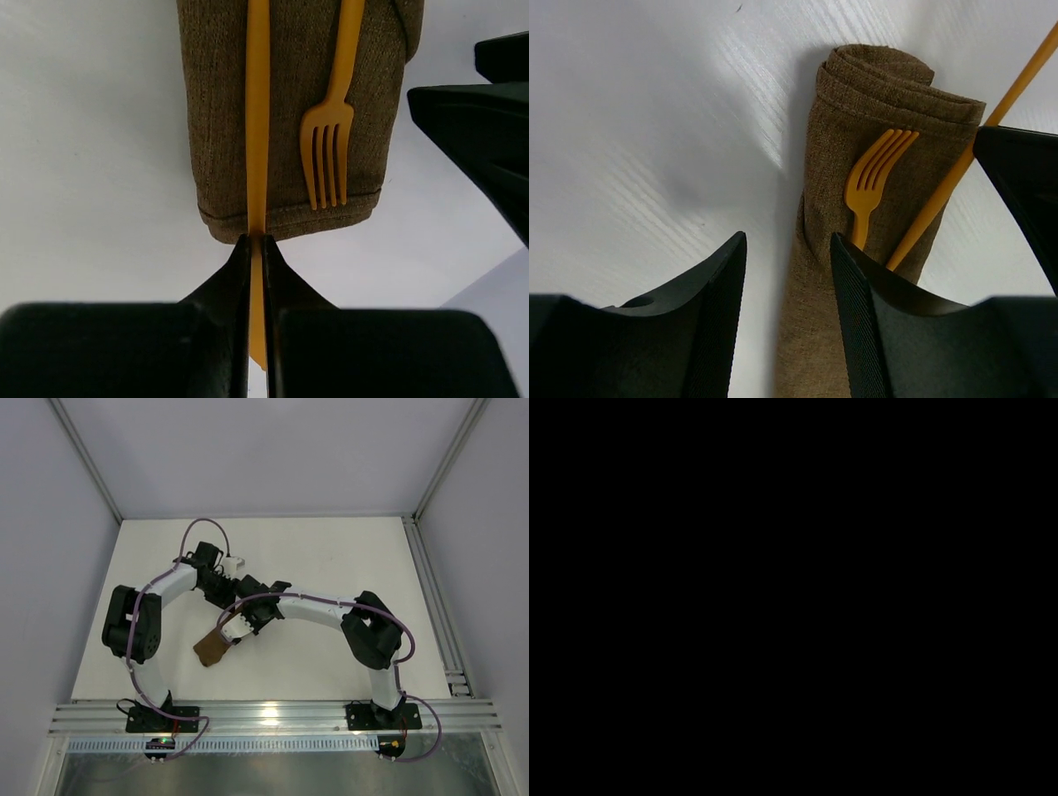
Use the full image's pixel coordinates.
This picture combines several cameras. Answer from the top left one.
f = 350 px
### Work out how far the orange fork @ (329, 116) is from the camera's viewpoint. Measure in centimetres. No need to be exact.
14 cm

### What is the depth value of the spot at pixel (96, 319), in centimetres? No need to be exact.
3 cm

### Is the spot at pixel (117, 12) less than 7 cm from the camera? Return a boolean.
false

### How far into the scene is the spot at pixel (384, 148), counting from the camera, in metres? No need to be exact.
0.16 m

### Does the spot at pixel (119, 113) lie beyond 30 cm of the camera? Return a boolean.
false

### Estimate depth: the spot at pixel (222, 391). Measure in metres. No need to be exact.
0.05 m

